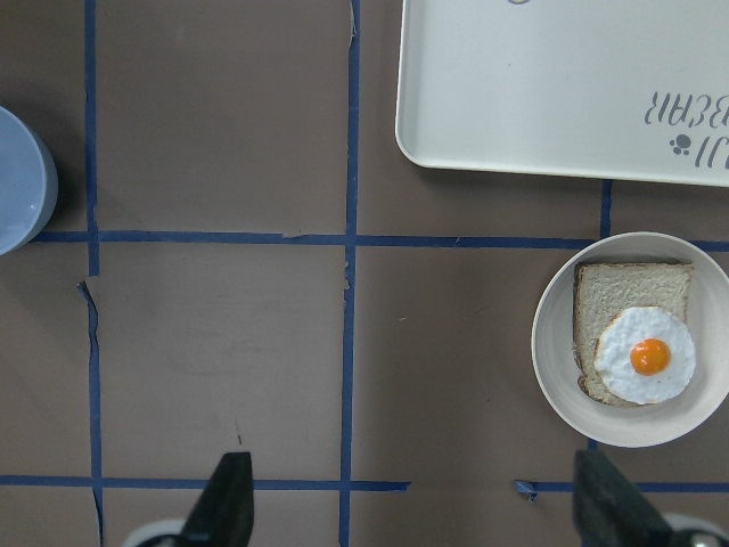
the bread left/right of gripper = right
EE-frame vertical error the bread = up by 0.8 cm
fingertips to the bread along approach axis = 32.5 cm
